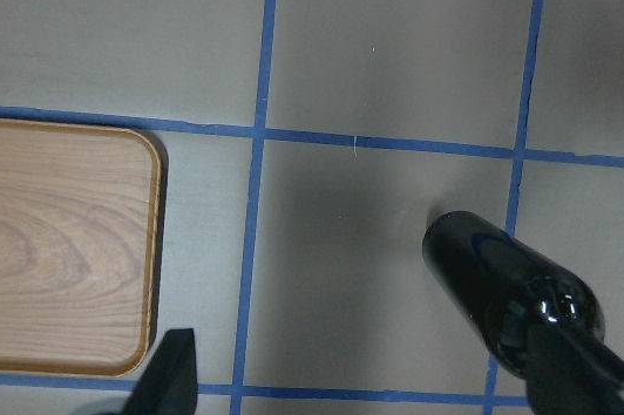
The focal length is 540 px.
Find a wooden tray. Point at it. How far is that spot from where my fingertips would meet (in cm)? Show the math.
Where the fingertips would meet: at (357, 339), depth ≈ 16.0 cm
Wooden tray: at (47, 206), depth ≈ 47.6 cm
Ahead = object depth - fingertip depth = 47.6 - 16.0 = 31.6 cm
Right of the fingertips ≈ -24.9 cm
Down from the fingertips ≈ -0.2 cm
Straight-line distance = √(ahead² + right² + down²) = √(31.6² + (-24.9)² + (-0.2)²) = 40.2 cm
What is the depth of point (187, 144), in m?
0.483
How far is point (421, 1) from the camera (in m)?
0.489
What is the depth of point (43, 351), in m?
0.485
